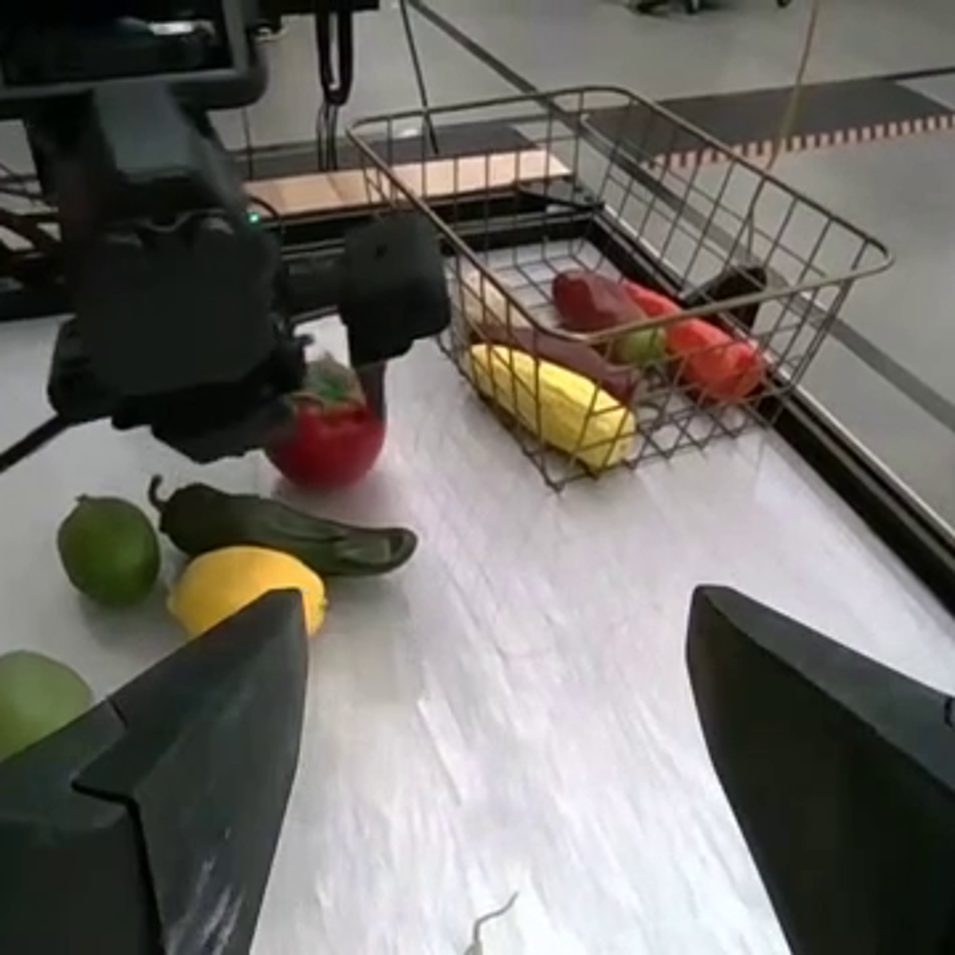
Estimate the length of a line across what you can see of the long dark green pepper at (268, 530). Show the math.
Actual size: about 12.7 cm
Edges: (159, 516), (411, 550)
Size in pixels = sqrt((411 - 159)^2 + (550 - 516)^2) = 254 px
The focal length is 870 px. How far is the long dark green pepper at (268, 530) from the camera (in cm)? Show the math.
Depth = focal length * actual size / size in pixels = 870 * 12.7 / 254 = 43.5 cm
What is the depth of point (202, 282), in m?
0.252
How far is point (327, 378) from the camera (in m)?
0.454
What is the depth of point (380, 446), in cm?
47.5
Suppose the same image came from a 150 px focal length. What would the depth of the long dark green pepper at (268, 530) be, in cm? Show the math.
Depth = focal length * actual size / size in pixels = 150 * 12.7 / 254 = 7.5 cm
